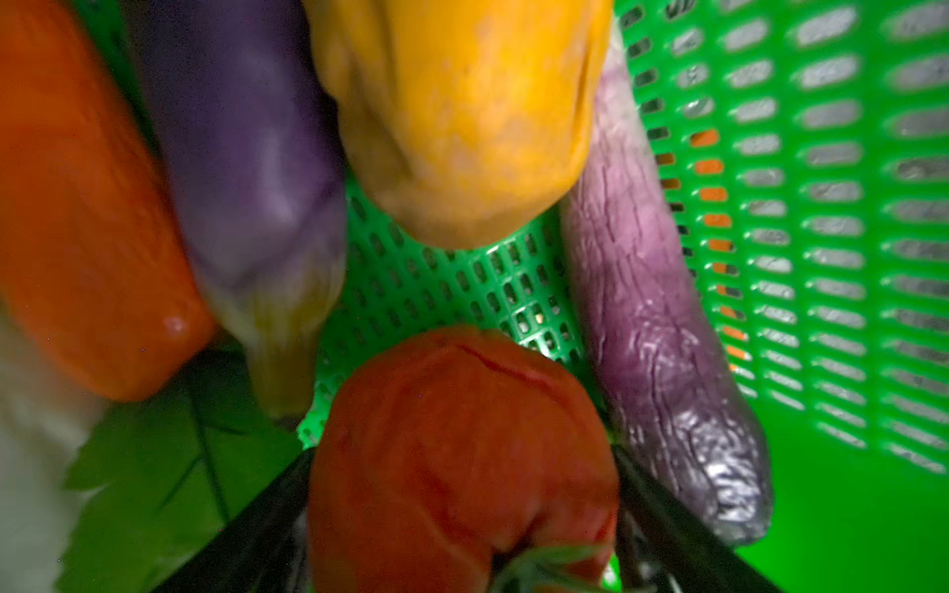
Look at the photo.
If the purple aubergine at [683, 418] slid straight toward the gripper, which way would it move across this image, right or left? Left.
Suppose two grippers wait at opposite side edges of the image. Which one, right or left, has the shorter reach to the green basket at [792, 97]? Right.
